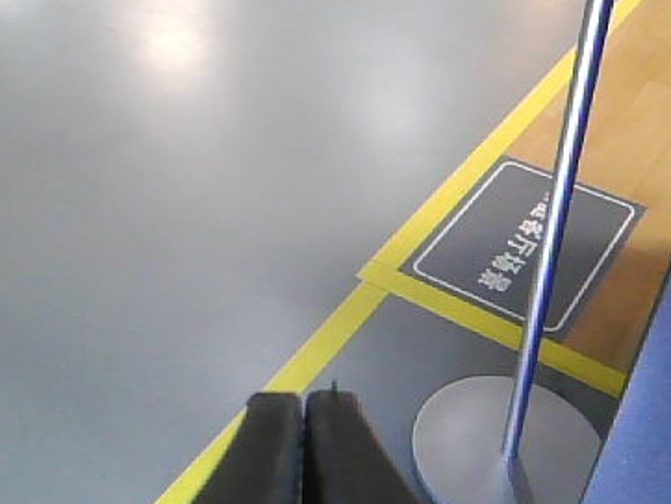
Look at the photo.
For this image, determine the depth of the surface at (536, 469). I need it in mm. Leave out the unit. 1296
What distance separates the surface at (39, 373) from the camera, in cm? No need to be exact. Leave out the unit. 144
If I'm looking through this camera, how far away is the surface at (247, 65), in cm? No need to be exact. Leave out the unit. 221
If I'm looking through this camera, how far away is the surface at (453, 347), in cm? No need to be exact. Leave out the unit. 151
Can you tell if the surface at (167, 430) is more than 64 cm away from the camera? yes
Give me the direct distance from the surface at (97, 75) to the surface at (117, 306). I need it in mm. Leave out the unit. 805
